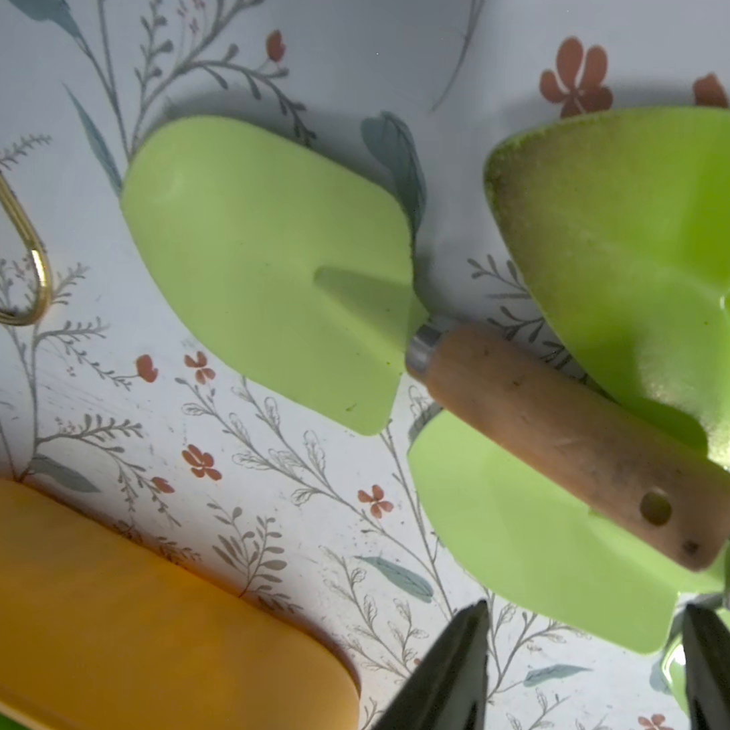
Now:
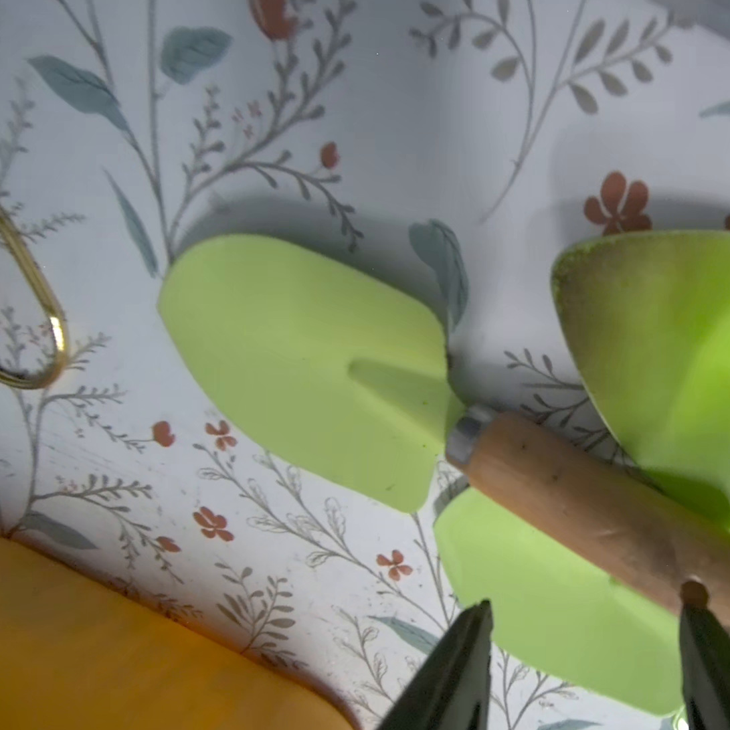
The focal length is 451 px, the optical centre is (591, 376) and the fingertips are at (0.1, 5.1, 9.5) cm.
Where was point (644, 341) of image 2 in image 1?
[595, 247]
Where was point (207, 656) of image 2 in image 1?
[208, 600]
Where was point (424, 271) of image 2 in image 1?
[380, 172]
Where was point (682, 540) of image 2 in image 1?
[648, 453]
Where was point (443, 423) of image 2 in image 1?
[405, 331]
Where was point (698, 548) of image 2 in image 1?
[665, 461]
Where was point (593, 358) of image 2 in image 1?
[541, 270]
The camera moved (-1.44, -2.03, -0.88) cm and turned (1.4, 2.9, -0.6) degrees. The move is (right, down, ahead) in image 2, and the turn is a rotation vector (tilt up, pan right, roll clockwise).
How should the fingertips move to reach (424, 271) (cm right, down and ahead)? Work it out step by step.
Same point in image 1: (380, 172)
Lens distortion: small
Corrected for the turn = (380, 172) rotated by (-1.4, -2.9, 0.6) degrees = (356, 178)
Disparity in y = 178 - 271 = -93 px
Pixels from centre = 178 - 376 = -198 px
Depth = (focal length * move down - pixels from centre * move ahead) / disparity = (451 * (-2.03) - (-198) * (-0.88)) / (-93) = (-915.53 - 174.24) / (-93) = -1089.77 / (-93) = 11.7 cm
Right of the camera ~ -4.3 cm
Down from the camera ~ -2.5 cm
From the fingertips = (right, down, depth) - fingertips = (-4.3, -2.5, 11.7) - (0.1, 5.1, 9.5) = (-4.4, -7.6, 2.2) cm
Between the fingers? no
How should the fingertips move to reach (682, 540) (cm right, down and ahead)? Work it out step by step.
Same point in image 1: (648, 453)
Lens distortion: small, but non-square pixels can throw off triangulation
Depth ~ 11.4 cm
Right of the camera ~ 2.3 cm
Down from the camera ~ 3.9 cm
From the fingertips = (right, down, depth) - fingertips = (2.3, 3.9, 11.4) - (0.1, 5.1, 9.5) = (2.2, -1.2, 1.9) cm
Between the fingers? no
